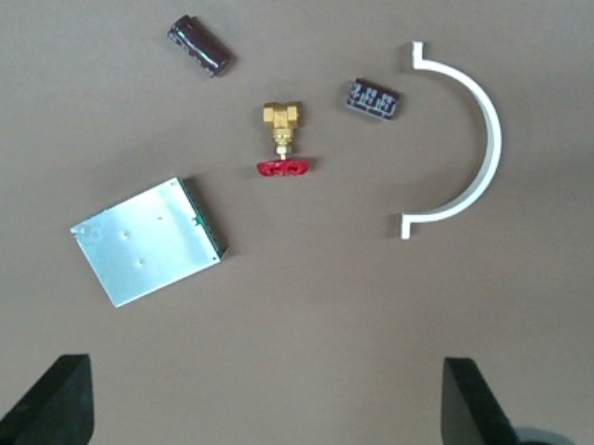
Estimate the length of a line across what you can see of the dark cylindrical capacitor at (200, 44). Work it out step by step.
Actual span ≈ 6.5 cm
Edge pixels: (176, 23), (226, 68)
Apparent span = sqrt((226 - 176)^2 + (68 - 23)^2) = 67 px
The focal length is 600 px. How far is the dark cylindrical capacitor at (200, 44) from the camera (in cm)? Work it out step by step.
Distance from the camera = focal length * actual span / apparent span = 600 * 6.5 / 67 = 58.2 cm
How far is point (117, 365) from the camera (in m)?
0.689
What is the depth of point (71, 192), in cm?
65.0
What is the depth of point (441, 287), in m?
0.643
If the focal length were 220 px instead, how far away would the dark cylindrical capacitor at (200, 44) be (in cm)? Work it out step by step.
Distance from the camera = focal length * actual span / apparent span = 220 * 6.5 / 67 = 21.3 cm
